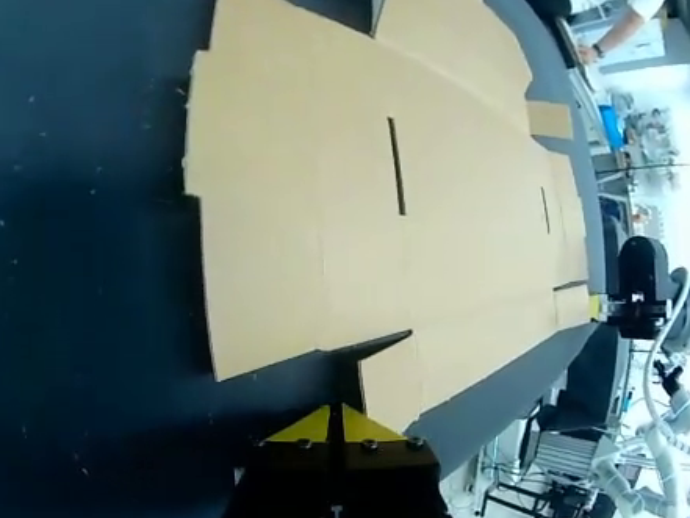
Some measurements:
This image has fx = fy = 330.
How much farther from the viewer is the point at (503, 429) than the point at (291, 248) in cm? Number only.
9.0

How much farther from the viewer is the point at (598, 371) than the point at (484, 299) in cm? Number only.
66.3

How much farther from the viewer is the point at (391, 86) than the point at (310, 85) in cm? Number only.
2.9

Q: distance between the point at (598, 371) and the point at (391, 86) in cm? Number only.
118.7

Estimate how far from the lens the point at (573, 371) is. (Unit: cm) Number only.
91.8

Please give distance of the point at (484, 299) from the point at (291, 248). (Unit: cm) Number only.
12.1

